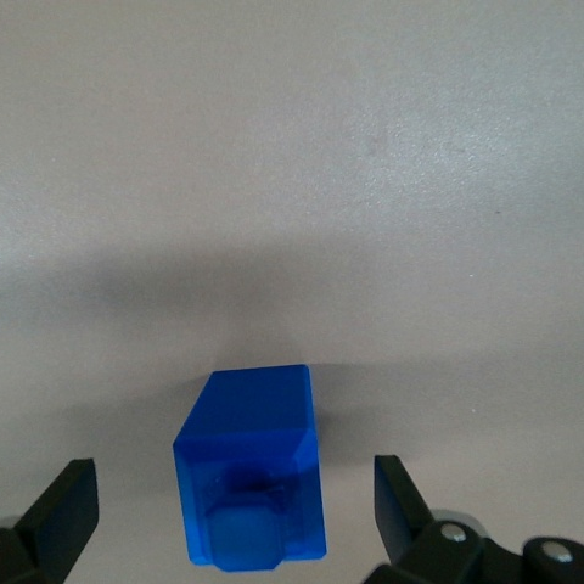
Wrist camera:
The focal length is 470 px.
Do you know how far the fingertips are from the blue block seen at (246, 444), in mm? My estimate: 7 mm.
